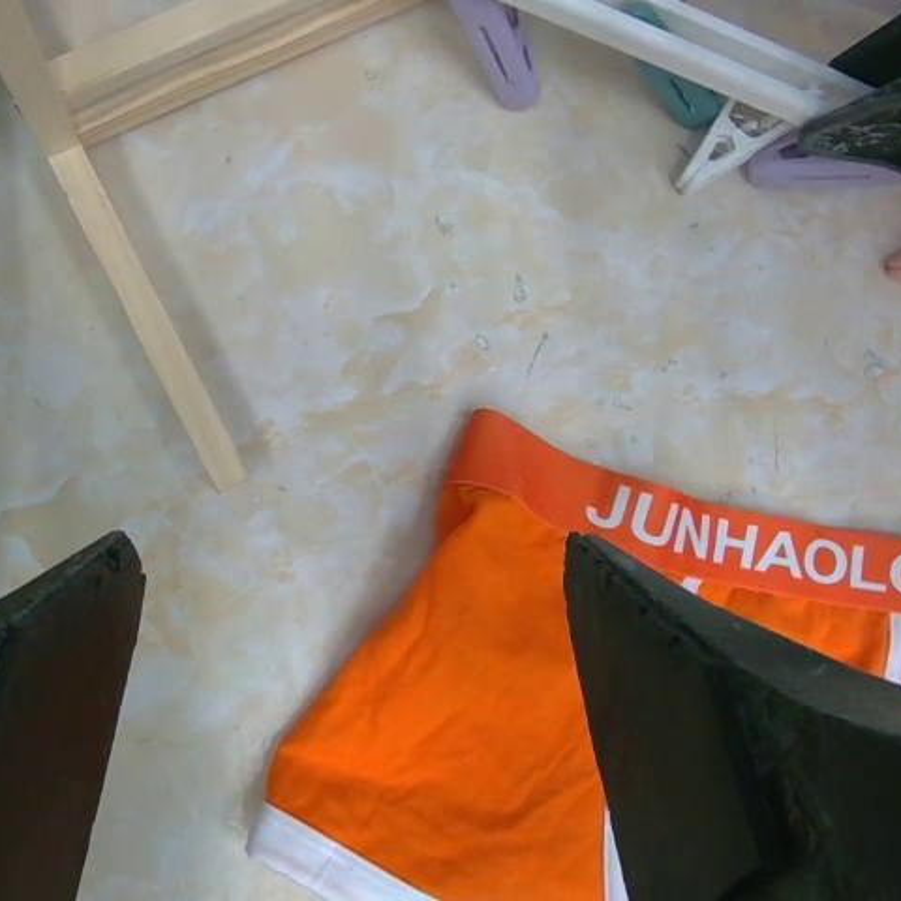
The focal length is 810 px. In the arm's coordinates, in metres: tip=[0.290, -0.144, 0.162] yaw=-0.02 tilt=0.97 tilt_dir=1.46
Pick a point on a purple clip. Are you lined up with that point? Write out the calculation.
Purple clip: pixel (517, 85)
Going straight down, the gripper lands at: (299, 543)
Offset right in the image ≈ 0.080 m
Offset up in the image ≈ 0.171 m
Image right, in the arm's axes = (cos(yaw), sin(yaw)) = (cos(-0.02), sin(-0.02)) = (1.000, -0.020)
Image up, in the arm's axes = (-sin(yaw), cos(yaw)) = (0.020, 1.000)
Move = offset right × image right + offset up × image up = 0.080 × (1.000, -0.020) + 0.171 × (0.020, 1.000) = (0.083, 0.169) m
New position = tip + move = (0.290, -0.144) + (0.083, 0.169) = (0.373, 0.025) m
Distance to move = √(0.083² + 0.169²) = 0.188 m
Lined up (within 0.02 m)? 0.188 ≥ 0.02, so no
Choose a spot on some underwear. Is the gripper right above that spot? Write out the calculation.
Underwear: pixel (434, 787)
Going straight down, the gripper lands at: (299, 543)
Offset right in the image ≈ 0.049 m
Offset up in the image ≈ -0.087 m
Image right, in the arm's axes = (cos(yaw), sin(yaw)) = (cos(-0.02), sin(-0.02)) = (1.000, -0.020)
Image up, in the arm's axes = (-sin(yaw), cos(yaw)) = (0.020, 1.000)
Move = offset right × image right + offset up × image up = 0.049 × (1.000, -0.020) + (-0.087) × (0.020, 1.000) = (0.047, -0.088) m
New position = tip + move = (0.290, -0.144) + (0.047, -0.088) = (0.337, -0.232) m
Distance to move = √(0.047² + (-0.088)²) = 0.100 m
Lined up (within 0.02 m)? 0.100 ≥ 0.02, so no
